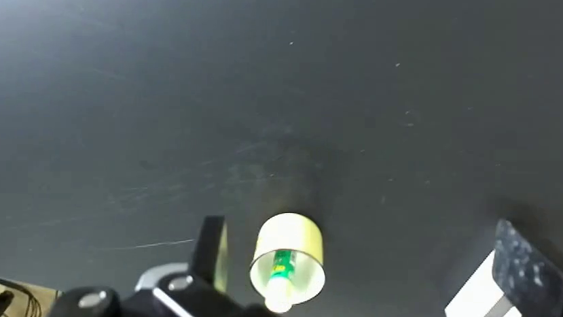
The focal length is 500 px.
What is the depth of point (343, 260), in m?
0.714
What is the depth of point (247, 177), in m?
0.654
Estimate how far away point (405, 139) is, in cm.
60.2
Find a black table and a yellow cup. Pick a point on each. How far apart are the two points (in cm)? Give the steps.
Black table: at (375, 102), depth ≈ 58.1 cm
Yellow cup: at (288, 232), depth ≈ 63.5 cm
Offset across the image ≈ 18.5 cm
Depth offset = 63.5 - 58.1 = 5.4 cm
Total distance = √(offset across the image² + depth offset²) = √(18.5² + 5.4²) = 19.3 cm
